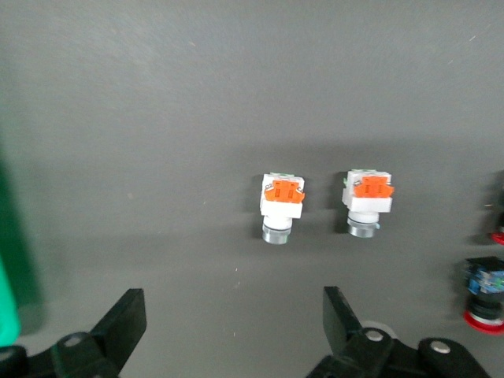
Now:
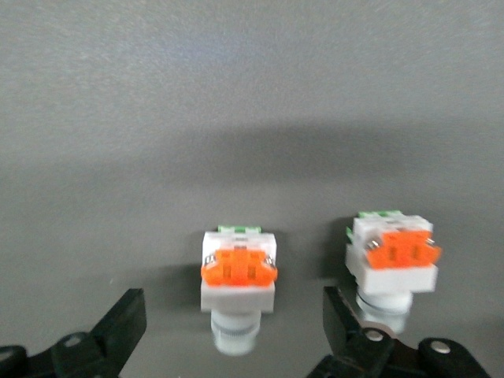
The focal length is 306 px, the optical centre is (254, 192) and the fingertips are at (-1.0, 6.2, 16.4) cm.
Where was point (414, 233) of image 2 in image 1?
[379, 178]
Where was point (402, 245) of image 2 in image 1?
[373, 184]
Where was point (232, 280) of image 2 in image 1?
[280, 198]
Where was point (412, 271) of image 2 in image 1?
[378, 200]
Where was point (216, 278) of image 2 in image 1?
[271, 196]
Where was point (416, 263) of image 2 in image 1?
[380, 195]
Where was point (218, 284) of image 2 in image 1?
[272, 199]
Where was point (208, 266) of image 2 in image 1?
[267, 189]
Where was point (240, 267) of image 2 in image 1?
[285, 191]
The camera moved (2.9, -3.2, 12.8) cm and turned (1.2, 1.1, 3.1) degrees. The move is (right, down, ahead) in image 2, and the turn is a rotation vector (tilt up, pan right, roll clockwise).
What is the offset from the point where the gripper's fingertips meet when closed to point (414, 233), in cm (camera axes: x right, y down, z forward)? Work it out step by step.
Match in image 1: (379, 178)
Lens distortion: small
With the camera's turn undone = (379, 178) rotated by (-1.2, -1.1, -3.1) degrees = (371, 178)
Disparity in y = 178 - 233 = -55 px
Pixels from centre = 178 - 192 = -14 px
Depth = (focal length · move down - pixels from centre · move ahead) / disparity = (306 · (-3.2) - (-14) · 12.8) / (-55) = (-979.2 - (-179.2)) / (-55) = -800 / (-55) = 14.5 cm
Right of the camera = (x - centre x) · depth / focal length = (414 - 254) · 14.5 / 306 = 7.6 cm
Down from the camera = (y - centre y) · depth / focal length = (233 - 192) · 14.5 / 306 = 1.9 cm
From the fingertips = (right, down, depth) - fingertips = (7.6, 1.9, 14.5) - (-1.0, 6.2, 16.4) = (8.6, -4.3, -1.9) cm
Is that point where the fingertips would close? no
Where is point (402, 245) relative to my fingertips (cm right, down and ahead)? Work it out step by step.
Match in image 1: (373, 184)
Lens distortion: small
With the camera's turn undone = (373, 184) rotated by (-1.2, -1.1, -3.1) degrees = (366, 184)
Disparity in y = 184 - 245 = -61 px
Pixels from centre = 184 - 192 = -8 px
Depth = (focal length · move down - pixels from centre · move ahead) / disparity = (306 · (-3.2) - (-8) · 12.8) / (-61) = (-979.2 - (-102.4)) / (-61) = -876.8 / (-61) = 14.4 cm
Right of the camera = (x - centre x) · depth / focal length = (402 - 254) · 14.4 / 306 = 7.0 cm
Down from the camera = (y - centre y) · depth / focal length = (245 - 192) · 14.4 / 306 = 2.5 cm
From the fingertips = (right, down, depth) - fingertips = (7.0, 2.5, 14.4) - (-1.0, 6.2, 16.4) = (8.0, -3.7, -2.0) cm
Is that point where the fingertips would close? no
